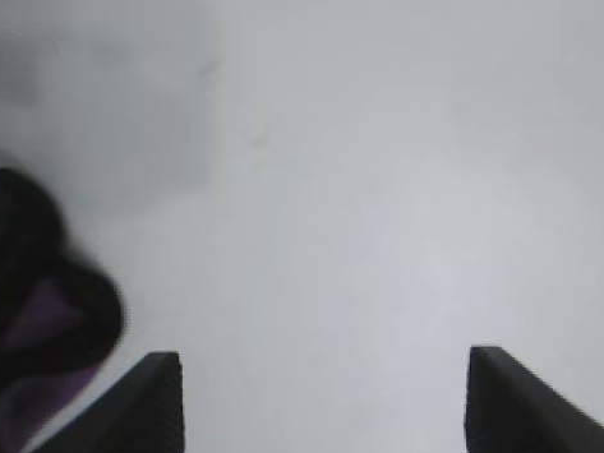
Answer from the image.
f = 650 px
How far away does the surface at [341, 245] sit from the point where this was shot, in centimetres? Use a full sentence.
The surface at [341, 245] lies at roughly 27.5 cm from the camera.
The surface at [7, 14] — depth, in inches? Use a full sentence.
Measured from the camera, the surface at [7, 14] is 9.6 in away.
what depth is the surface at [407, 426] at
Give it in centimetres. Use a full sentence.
In this image, the depth of the surface at [407, 426] is roughly 29.2 cm.
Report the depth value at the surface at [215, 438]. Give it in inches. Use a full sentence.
The camera sees the surface at [215, 438] at a depth of 11.0 in.
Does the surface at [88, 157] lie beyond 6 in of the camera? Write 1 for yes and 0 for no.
1
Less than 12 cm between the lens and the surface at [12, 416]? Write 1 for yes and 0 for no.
0
